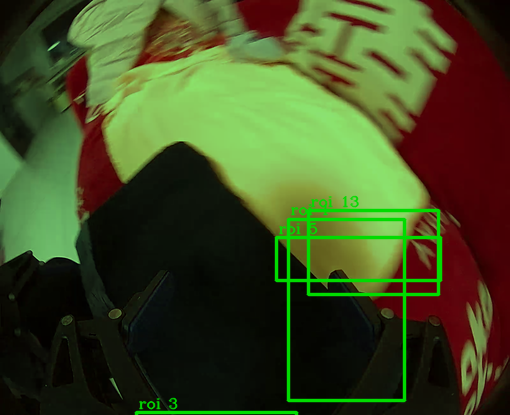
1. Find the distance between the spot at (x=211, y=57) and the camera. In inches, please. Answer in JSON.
{"answer_in": 12.7}
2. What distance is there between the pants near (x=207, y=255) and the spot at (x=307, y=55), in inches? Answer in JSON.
{"answer_in": 15.7}
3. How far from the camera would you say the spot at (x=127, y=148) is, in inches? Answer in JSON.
{"answer_in": 9.1}
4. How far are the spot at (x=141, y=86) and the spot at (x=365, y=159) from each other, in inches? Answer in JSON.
{"answer_in": 16.5}
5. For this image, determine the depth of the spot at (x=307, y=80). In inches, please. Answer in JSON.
{"answer_in": 12.6}
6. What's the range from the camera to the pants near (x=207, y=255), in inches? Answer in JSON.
{"answer_in": 6.0}
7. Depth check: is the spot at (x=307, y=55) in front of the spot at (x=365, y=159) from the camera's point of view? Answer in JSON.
{"answer": false}
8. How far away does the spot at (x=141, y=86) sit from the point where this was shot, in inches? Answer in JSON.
{"answer_in": 10.9}
